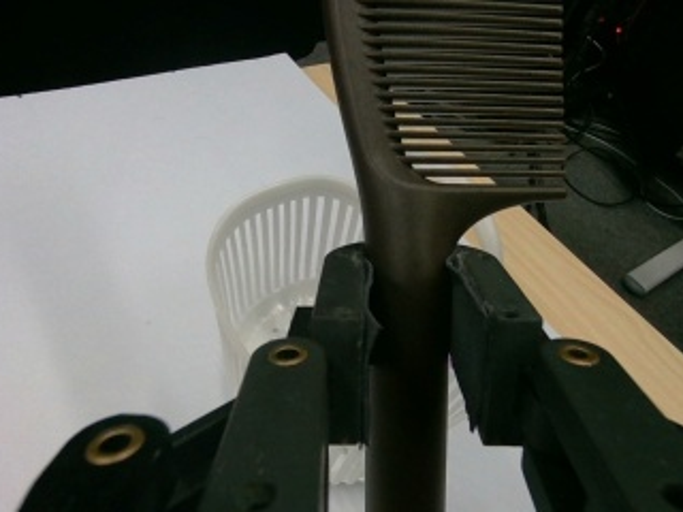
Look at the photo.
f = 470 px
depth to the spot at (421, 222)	82 mm.
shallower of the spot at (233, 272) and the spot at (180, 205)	The spot at (233, 272).
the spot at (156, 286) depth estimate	297 mm.
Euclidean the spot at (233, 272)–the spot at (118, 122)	228 mm.
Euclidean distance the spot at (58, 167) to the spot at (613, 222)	1490 mm.
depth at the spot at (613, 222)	1398 mm.
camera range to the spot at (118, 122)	391 mm.
